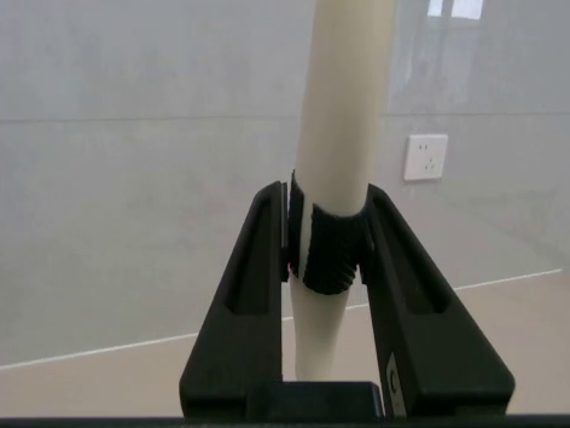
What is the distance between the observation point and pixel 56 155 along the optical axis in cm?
54.0

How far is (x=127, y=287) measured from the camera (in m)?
0.630

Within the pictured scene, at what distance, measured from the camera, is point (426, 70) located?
682mm

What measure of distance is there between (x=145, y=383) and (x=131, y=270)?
0.175 m

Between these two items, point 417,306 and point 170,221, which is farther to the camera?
point 170,221

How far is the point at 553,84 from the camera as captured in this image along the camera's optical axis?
78.9 cm

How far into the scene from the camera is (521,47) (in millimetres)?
731

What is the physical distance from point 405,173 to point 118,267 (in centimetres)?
52.5

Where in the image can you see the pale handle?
(339, 131)

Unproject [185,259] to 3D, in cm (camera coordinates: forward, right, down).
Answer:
(64.8, -16.3, 7.5)

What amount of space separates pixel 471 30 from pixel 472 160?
241 mm

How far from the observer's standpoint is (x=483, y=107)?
0.749 metres

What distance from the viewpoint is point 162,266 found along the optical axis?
2.096 ft

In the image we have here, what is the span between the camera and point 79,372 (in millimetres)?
613

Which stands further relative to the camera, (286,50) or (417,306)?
(286,50)

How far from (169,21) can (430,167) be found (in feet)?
1.692

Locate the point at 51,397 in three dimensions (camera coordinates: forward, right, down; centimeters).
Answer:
(56.8, -33.8, 26.5)

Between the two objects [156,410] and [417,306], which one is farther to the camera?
[156,410]
